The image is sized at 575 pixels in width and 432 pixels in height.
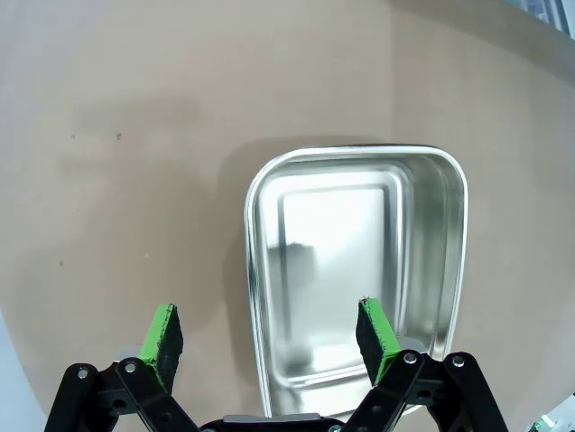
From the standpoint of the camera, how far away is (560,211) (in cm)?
26.3

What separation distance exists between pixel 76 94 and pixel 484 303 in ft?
1.19

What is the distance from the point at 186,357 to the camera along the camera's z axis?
0.21 metres

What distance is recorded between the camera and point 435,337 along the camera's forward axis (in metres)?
0.20

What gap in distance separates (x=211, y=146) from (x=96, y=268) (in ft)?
0.36

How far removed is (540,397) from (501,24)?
50.4cm

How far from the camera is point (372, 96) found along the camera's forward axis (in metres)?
0.20

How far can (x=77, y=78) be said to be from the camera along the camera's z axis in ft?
0.54

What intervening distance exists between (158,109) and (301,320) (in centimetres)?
16.9

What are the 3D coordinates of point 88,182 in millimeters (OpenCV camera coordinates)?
(-125, -22, 179)

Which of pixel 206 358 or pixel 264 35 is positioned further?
pixel 206 358

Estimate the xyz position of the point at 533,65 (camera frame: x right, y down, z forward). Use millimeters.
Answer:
(236, -145, 227)

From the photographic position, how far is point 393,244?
226mm

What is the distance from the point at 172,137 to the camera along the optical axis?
18.6 cm

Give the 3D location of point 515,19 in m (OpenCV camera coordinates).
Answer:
(0.218, -0.188, 0.216)

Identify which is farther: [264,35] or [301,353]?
[301,353]

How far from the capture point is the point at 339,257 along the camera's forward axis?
22.0 centimetres

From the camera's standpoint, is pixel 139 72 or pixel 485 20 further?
pixel 485 20

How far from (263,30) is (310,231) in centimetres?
13.4

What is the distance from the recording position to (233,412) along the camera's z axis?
0.750 feet

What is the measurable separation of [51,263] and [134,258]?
0.210 ft
